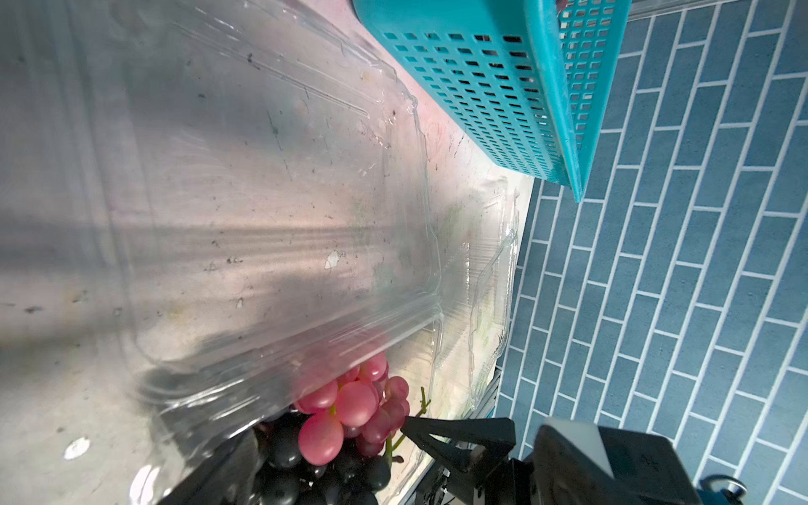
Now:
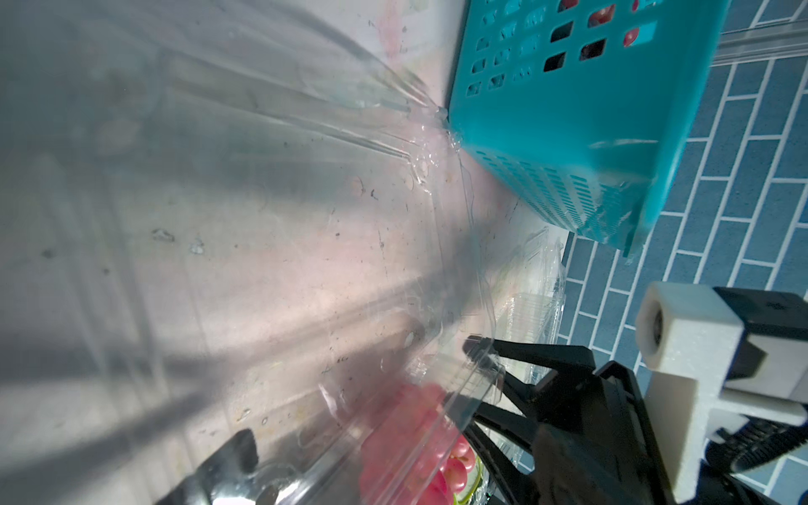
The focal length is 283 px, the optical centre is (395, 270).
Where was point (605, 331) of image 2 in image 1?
[570, 288]
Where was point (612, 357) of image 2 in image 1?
[577, 314]
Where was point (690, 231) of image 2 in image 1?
[645, 182]
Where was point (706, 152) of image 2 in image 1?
[659, 102]
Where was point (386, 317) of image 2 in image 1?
[293, 225]
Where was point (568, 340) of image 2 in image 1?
[535, 301]
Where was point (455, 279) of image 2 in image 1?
[389, 204]
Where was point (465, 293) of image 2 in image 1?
[405, 223]
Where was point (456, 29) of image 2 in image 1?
out of view
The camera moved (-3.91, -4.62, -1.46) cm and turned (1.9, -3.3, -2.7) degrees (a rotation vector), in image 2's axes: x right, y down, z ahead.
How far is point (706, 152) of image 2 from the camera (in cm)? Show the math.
Match in image 1: (659, 102)
Lens distortion: small, but non-square pixels can throw off triangulation
Estimated depth ~ 51.4 cm
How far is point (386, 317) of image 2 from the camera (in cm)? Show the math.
Match in image 1: (293, 225)
Lens distortion: small
With the camera's turn undone = (293, 225) rotated by (-1.9, 3.3, 2.7) degrees = (313, 231)
Disparity in y = 231 - 317 = -86 px
Pixels from centre = 231 - 270 = -39 px
Depth = (focal length * move down - pixels from centre * move ahead) / disparity = (283 * (-4.62) - (-39) * (-1.46)) / (-86) = (-1307.46 - 56.94) / (-86) = -1364.4 / (-86) = 15.9 cm
